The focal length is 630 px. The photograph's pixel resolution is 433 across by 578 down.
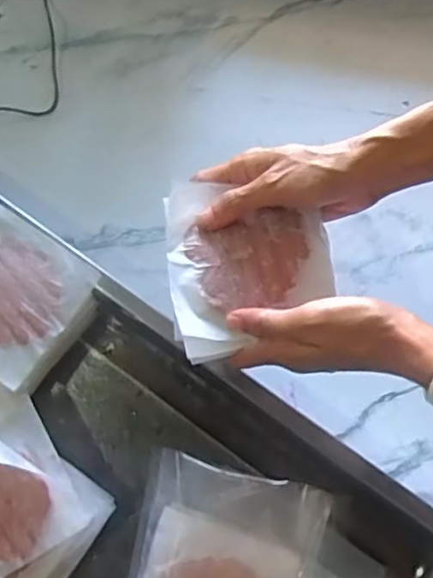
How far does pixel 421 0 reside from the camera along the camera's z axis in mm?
602

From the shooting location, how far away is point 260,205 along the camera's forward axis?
0.408 m

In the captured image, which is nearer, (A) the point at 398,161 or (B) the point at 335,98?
(A) the point at 398,161

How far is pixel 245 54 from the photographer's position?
592mm

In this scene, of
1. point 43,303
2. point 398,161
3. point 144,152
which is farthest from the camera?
point 144,152

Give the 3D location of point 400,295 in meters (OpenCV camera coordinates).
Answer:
(0.157, 0.005, 0.533)

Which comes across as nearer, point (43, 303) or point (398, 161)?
point (398, 161)

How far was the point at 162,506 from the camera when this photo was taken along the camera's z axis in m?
0.480

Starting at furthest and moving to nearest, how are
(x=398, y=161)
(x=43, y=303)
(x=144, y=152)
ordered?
(x=144, y=152) → (x=43, y=303) → (x=398, y=161)

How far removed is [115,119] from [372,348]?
34.4 centimetres

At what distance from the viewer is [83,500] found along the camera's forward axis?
1.539 feet

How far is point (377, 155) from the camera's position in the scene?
38.7 centimetres

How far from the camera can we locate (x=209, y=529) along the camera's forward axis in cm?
47.3

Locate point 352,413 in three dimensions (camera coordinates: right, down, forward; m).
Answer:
(0.112, 0.101, 0.519)

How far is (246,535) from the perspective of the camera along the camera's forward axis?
47.2 centimetres

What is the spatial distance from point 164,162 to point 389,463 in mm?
322

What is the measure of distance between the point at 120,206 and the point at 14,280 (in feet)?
0.385

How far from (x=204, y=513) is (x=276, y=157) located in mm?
266

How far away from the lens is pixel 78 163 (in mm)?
569

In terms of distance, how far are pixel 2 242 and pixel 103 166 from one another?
0.388 feet

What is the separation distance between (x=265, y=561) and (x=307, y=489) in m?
0.059

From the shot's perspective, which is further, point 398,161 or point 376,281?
point 376,281

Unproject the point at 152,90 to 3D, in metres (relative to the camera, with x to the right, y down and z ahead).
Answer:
(-0.059, -0.187, 0.588)
